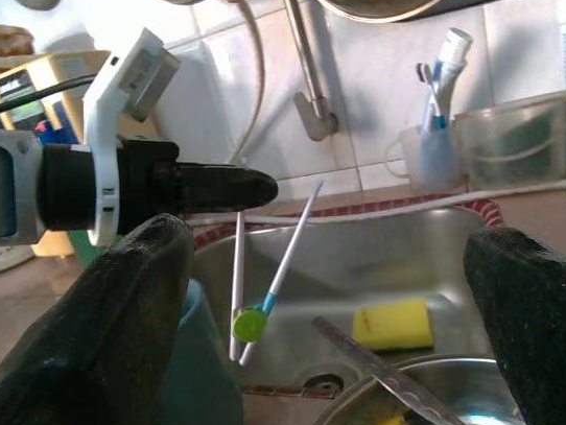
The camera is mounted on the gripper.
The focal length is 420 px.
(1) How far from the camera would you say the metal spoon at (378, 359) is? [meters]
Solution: Close to 0.221 meters.
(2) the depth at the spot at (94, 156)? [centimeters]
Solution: The camera is 21.9 centimeters from the spot at (94, 156).
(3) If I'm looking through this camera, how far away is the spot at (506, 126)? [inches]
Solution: It's about 17.0 inches away.
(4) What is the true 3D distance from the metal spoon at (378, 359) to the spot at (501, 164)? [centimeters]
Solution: It comes to 31.3 centimeters.
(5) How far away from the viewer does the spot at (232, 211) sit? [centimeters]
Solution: Depth: 27.8 centimeters.
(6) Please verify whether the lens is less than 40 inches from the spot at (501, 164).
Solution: yes
